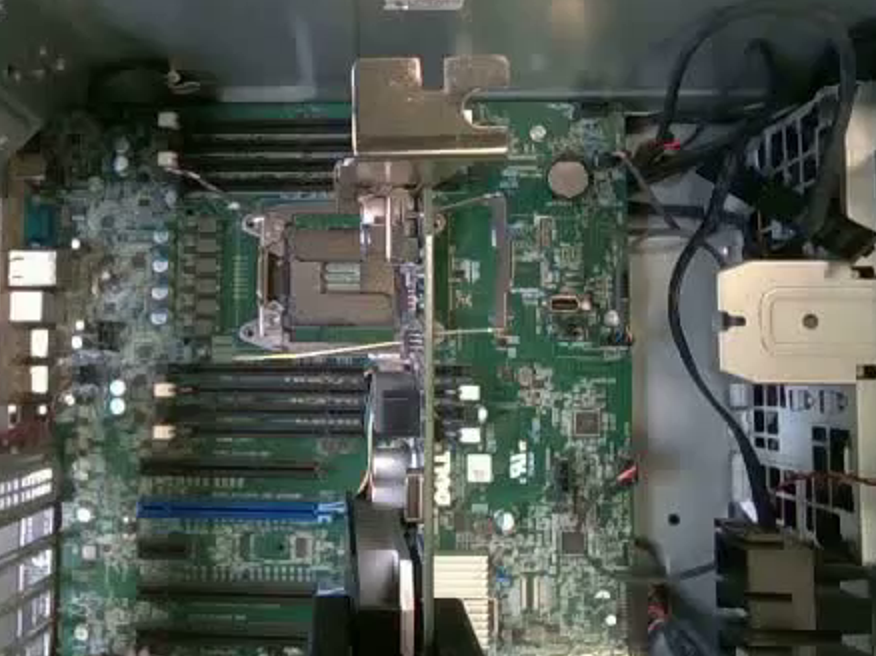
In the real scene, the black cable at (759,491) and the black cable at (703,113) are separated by 18cm, point to point.
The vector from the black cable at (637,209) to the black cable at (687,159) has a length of 3cm.
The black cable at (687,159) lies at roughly 39cm from the camera.
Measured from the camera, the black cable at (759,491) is 35cm away.
